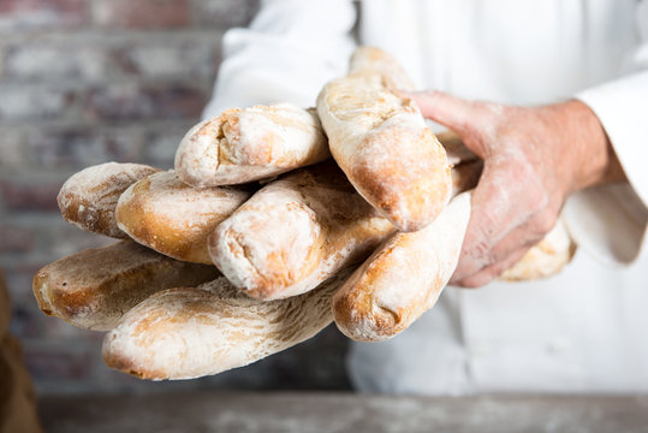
Q1. I'm curious how wide the bread loaf seen at (212,328) is. Round it. Tell me briefly.
A1. Something like 5 cm.

Q2. What's the camera's distance to the bread loaf seen at (212,328)? Round it. Tell me briefly.
A2. Roughly 59 cm from the viewpoint.

